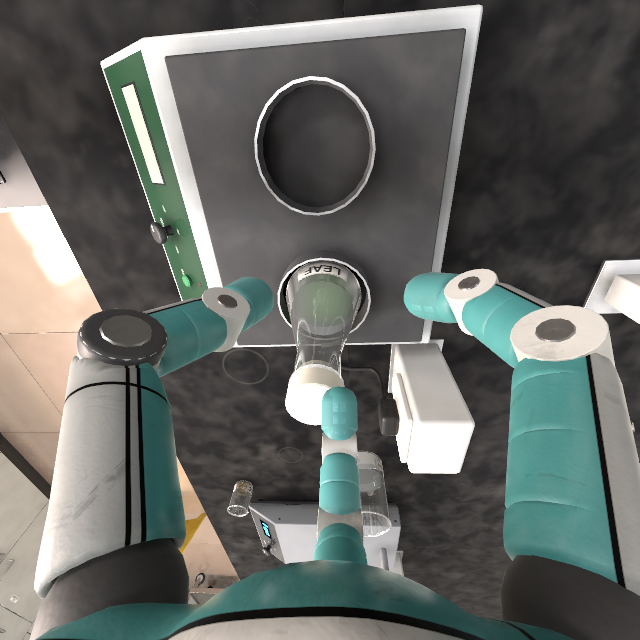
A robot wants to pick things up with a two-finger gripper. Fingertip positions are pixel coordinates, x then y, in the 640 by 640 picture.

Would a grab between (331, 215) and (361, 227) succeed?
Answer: No

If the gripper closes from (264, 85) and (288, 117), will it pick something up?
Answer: Yes

